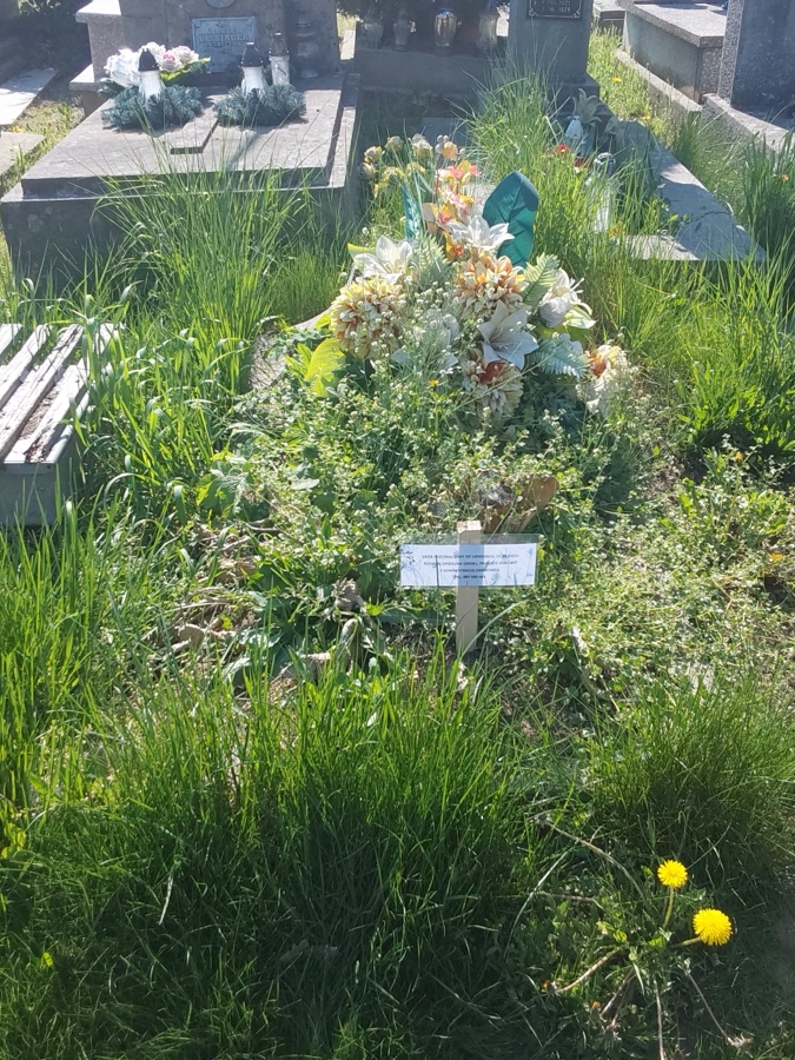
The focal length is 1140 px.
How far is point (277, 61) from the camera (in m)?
4.746
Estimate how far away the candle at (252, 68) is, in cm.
445.2
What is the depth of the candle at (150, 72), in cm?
445.4
